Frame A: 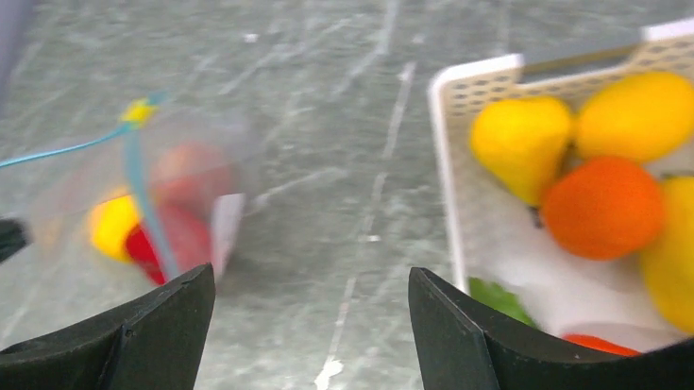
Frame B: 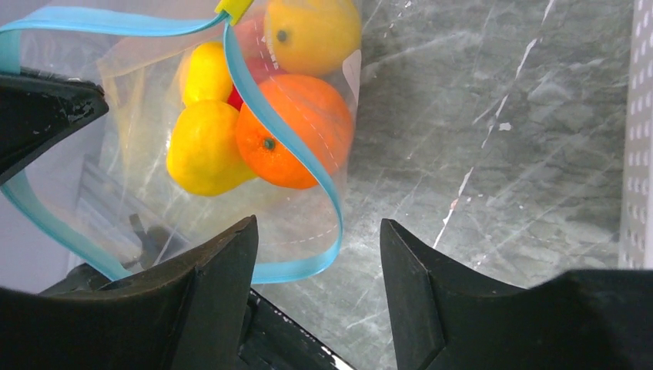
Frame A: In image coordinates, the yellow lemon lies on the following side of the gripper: right.
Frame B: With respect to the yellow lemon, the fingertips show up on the right side of the frame.
